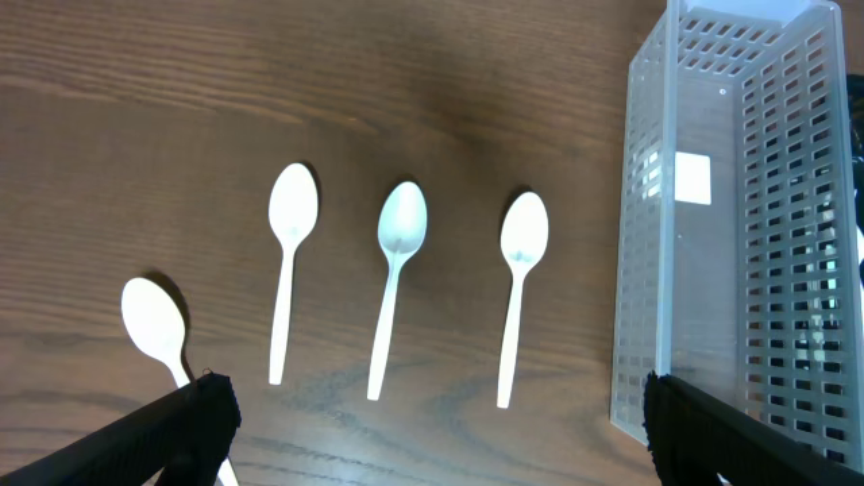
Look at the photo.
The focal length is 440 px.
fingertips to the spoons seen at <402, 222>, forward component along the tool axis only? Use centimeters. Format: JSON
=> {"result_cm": 24.4}
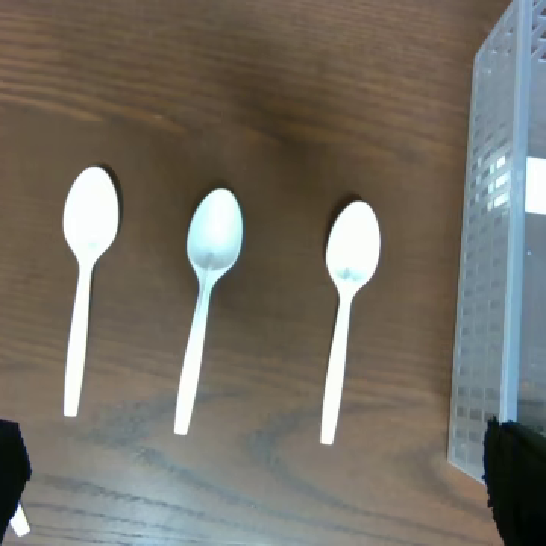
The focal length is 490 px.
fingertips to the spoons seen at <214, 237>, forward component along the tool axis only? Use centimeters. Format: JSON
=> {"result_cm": 24.5}
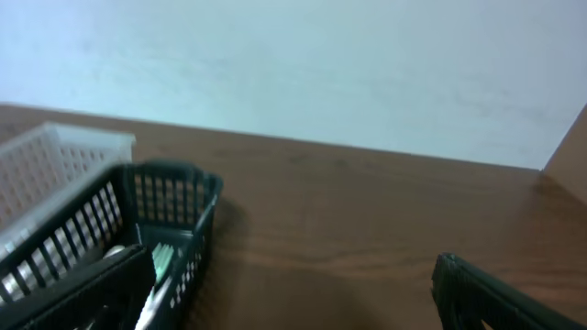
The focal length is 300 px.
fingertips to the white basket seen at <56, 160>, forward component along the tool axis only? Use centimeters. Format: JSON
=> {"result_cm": 27.2}
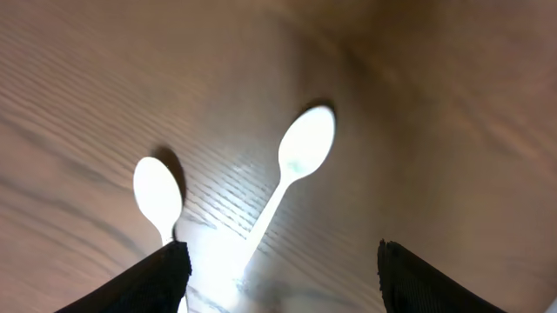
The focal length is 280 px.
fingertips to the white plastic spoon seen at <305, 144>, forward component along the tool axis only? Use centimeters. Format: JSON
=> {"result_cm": 13.5}
